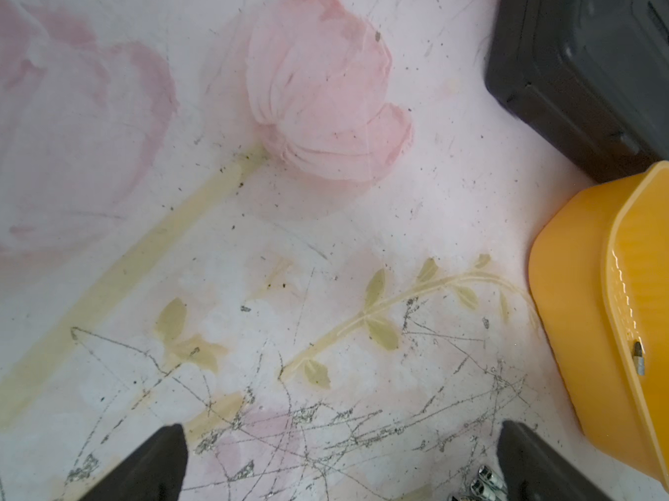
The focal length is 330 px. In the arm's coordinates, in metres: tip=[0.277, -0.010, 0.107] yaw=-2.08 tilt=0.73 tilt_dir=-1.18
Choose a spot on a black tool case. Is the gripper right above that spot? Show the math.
Black tool case: at (600, 33)
Where the gripper would land: (258, 373)
Offset right in the image ≈ 0.208 m
Offset up in the image ≈ 0.200 m
Image right, in the arm's axes = (cos(yaw), sin(yaw)) = (cos(-2.08), sin(-2.08)) = (-0.487, -0.873)
Image up, in the arm's axes = (-sin(yaw), cos(yaw)) = (0.873, -0.487)
Move = offset right × image right + offset up × image up = 0.208 × (-0.487, -0.873) + 0.200 × (0.873, -0.487) = (0.073, -0.279) m
New position = tip + move = (0.277, -0.010) + (0.073, -0.279) = (0.350, -0.289) m
Length of the move = √(0.073² + (-0.279)²) = 0.288 m
Lined up (within 0.02 m)? 0.288 ≥ 0.02, so no
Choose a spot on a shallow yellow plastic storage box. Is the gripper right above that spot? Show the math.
Shallow yellow plastic storage box: at (640, 286)
Where the gripper would land: (258, 373)
Offset right in the image ≈ 0.390 m
Offset up in the image ≈ 0.039 m
Image right, in the arm's axes = (cos(yaw), sin(yaw)) = (cos(-2.08), sin(-2.08)) = (-0.487, -0.873)
Image up, in the arm's axes = (-sin(yaw), cos(yaw)) = (0.873, -0.487)
Move = offset right × image right + offset up × image up = 0.390 × (-0.487, -0.873) + 0.039 × (0.873, -0.487) = (-0.156, -0.359) m
New position = tip + move = (0.277, -0.010) + (-0.156, -0.359) = (0.121, -0.369) m
Length of the move = √((-0.156)² + (-0.359)²) = 0.391 m
Lined up (within 0.02 m)? 0.391 ≥ 0.02, so no
